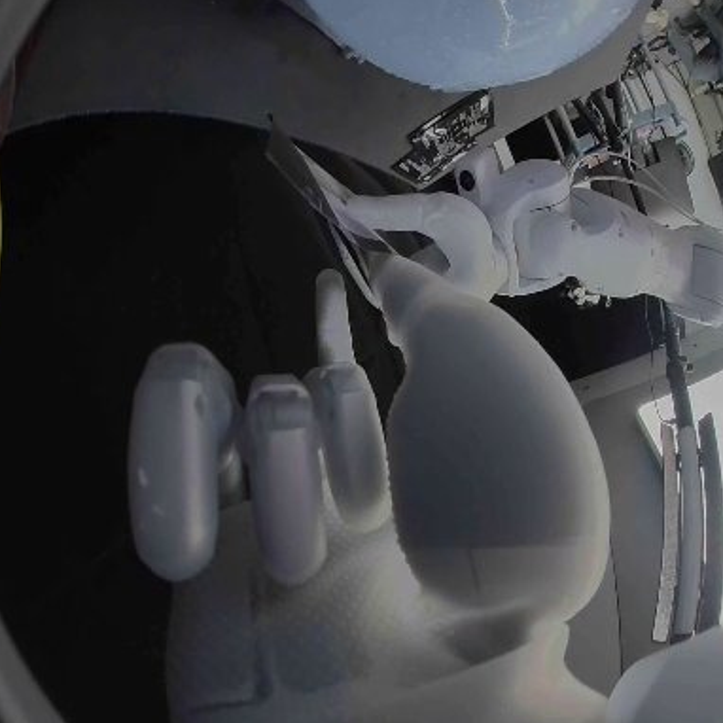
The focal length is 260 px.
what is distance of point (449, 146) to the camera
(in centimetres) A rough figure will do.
Somewhere near 44 centimetres.
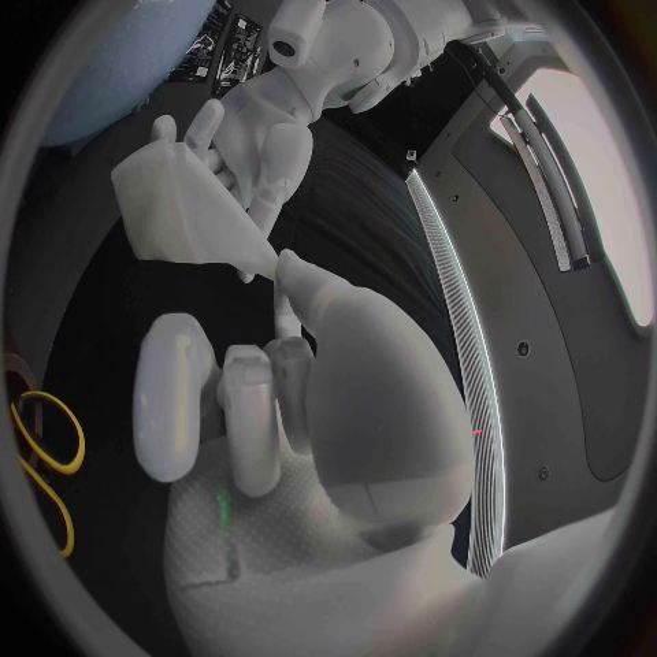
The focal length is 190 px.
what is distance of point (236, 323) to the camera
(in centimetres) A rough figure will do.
Somewhere near 53 centimetres.
